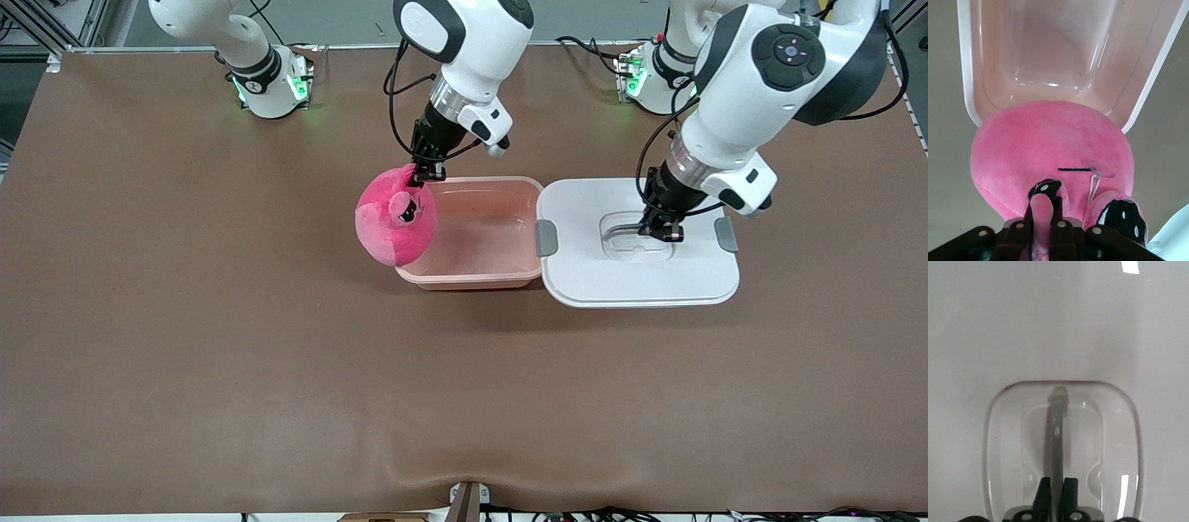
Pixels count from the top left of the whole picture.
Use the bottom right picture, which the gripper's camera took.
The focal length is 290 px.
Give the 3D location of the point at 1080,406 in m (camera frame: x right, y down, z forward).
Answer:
(0.014, 0.009, 0.177)

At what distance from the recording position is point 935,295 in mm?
170

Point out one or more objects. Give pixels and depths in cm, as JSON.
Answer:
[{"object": "thin grey handle", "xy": [1056, 437], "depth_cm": 16.3}]

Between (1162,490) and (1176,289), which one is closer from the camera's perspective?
(1176,289)

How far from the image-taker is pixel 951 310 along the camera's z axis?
0.171 metres

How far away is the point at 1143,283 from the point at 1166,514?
0.145m

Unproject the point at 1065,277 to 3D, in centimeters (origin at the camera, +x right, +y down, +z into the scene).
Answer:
(0.4, -6.3, 16.2)

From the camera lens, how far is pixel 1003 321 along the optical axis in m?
0.170

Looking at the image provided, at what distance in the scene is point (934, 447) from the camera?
182 mm

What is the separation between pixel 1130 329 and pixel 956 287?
102mm

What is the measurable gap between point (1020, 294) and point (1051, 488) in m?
0.108

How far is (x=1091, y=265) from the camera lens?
160 millimetres

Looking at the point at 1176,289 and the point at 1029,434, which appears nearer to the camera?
the point at 1176,289

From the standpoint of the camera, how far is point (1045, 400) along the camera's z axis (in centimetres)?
17.7

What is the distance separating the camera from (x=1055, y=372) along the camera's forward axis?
175 mm

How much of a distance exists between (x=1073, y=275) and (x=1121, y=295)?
0.094 ft

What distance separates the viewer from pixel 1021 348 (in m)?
0.173
